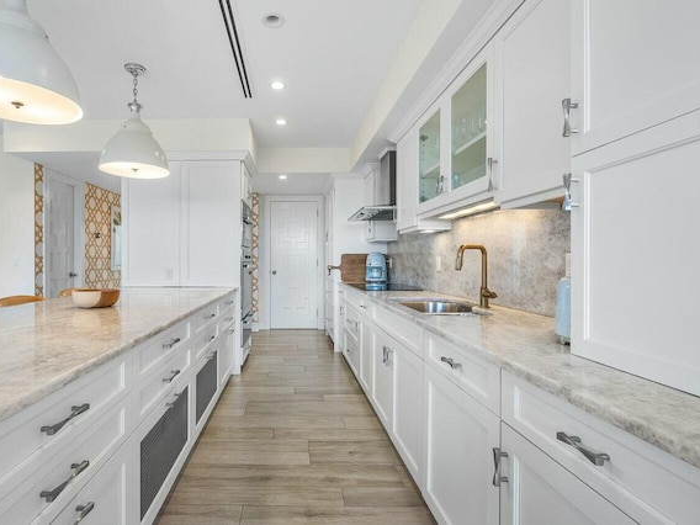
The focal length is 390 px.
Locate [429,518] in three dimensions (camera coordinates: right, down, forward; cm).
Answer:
(35, 114, 174)

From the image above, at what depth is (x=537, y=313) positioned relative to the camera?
1.81 m

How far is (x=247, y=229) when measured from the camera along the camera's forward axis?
437cm

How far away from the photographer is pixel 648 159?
2.66ft

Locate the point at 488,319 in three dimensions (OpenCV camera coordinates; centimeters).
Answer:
(61, 25, 171)

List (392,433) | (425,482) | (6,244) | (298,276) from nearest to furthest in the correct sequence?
1. (425,482)
2. (392,433)
3. (6,244)
4. (298,276)

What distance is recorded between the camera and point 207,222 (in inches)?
156

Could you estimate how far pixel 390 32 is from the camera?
7.98ft

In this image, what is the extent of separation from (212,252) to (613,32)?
3680mm

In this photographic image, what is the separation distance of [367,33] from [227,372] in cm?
288

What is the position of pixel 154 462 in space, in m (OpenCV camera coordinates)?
(-0.80, 0.82, 1.59)

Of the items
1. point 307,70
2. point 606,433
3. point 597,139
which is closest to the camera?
point 606,433

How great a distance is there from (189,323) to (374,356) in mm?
1299

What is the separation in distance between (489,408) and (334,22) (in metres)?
2.26

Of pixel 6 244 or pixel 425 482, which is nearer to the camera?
pixel 425 482

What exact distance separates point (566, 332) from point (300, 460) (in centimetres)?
168

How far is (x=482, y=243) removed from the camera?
7.69 feet

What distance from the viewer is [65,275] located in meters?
5.13

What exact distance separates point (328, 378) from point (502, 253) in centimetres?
224

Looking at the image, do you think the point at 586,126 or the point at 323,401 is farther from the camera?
the point at 323,401

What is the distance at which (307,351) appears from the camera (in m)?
4.84

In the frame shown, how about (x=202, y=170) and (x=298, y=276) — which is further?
(x=298, y=276)

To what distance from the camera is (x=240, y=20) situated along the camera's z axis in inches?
89.5
